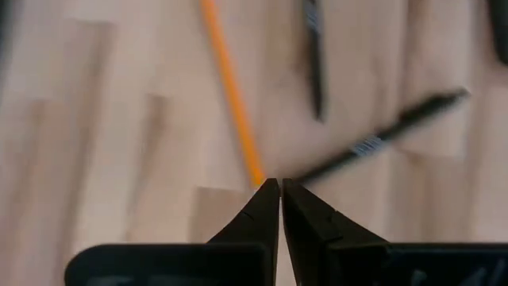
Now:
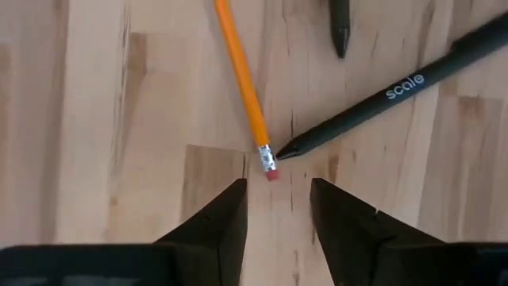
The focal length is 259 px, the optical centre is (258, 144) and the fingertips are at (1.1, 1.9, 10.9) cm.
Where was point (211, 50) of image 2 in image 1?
[218, 113]
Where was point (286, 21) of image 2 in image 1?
[278, 91]
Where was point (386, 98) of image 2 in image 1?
[354, 154]
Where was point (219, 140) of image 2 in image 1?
[222, 182]
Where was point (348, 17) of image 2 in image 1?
[325, 92]
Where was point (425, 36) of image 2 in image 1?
[380, 108]
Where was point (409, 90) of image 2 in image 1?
[370, 148]
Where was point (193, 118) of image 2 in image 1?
[201, 165]
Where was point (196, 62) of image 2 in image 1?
[206, 121]
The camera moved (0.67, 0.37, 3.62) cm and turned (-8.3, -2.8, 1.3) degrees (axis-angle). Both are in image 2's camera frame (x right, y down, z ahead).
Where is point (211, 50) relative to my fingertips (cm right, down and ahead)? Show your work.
Match in image 1: (218, 113)
Lens distortion: small
Corrected for the turn = (218, 113) rotated by (8.3, 2.8, -1.3) degrees = (229, 75)
Shift in y = 75 - 50 = 25 px
Pixels from centre = 75 - 144 = -69 px
Depth = (focal length × move down - pixels from centre × move ahead) / shift = (259 × 0.37 - (-69) × 3.62) / 25 = (95.83 - (-249.78)) / 25 = 345.61 / 25 = 13.8 cm
Right of the camera = (x - centre x) × depth / focal length = (211 - 258) × 13.8 / 259 = -2.5 cm
Down from the camera = (y - centre y) × depth / focal length = (50 - 144) × 13.8 / 259 = -5.0 cm
Offset = (right, down, depth) - fingertips = (-2.5, -5.0, 13.8) - (1.1, 1.9, 10.9) = (-3.6, -6.9, 2.9) cm
Between the fingers? no
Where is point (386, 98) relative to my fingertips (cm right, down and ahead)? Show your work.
Match in image 1: (354, 154)
Lens distortion: small
Corrected for the turn = (354, 154) rotated by (8.3, 2.8, -1.3) degrees = (369, 114)
Shift in x = 369 - 386 = -17 px
Pixels from centre = 369 - 258 = 111 px
Depth = (focal length × move right - pixels from centre × move ahead) / shift = (259 × 0.67 - 111 × 3.62) / (-17) = (173.53 - 401.82) / (-17) = -228.29 / (-17) = 13.4 cm
Right of the camera = (x - centre x) × depth / focal length = (386 - 258) × 13.4 / 259 = 6.6 cm
Down from the camera = (y - centre y) × depth / focal length = (98 - 144) × 13.4 / 259 = -2.4 cm
Offset = (right, down, depth) - fingertips = (6.6, -2.4, 13.4) - (1.1, 1.9, 10.9) = (5.5, -4.3, 2.5) cm
Between the fingers? no
